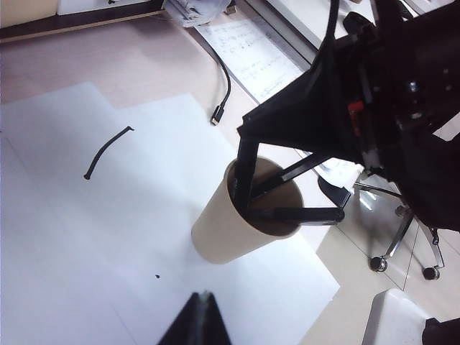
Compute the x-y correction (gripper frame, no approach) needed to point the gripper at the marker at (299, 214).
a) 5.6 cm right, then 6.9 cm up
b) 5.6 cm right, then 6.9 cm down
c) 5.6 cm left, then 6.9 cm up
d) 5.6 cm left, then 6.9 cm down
b
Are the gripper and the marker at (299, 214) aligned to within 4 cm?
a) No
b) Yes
a
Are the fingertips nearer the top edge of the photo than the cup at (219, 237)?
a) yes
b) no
b
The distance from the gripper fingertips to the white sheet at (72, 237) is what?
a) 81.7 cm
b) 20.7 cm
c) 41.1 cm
b
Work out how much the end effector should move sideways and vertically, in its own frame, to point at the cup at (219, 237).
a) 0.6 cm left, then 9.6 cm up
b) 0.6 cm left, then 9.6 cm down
b
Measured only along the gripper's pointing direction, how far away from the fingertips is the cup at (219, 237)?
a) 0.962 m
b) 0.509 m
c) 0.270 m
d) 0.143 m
d
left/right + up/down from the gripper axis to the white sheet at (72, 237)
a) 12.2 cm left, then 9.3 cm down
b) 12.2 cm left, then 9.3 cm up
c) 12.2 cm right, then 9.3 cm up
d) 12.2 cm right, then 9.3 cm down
a
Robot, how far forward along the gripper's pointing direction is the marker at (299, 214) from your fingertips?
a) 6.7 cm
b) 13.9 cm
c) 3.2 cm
b
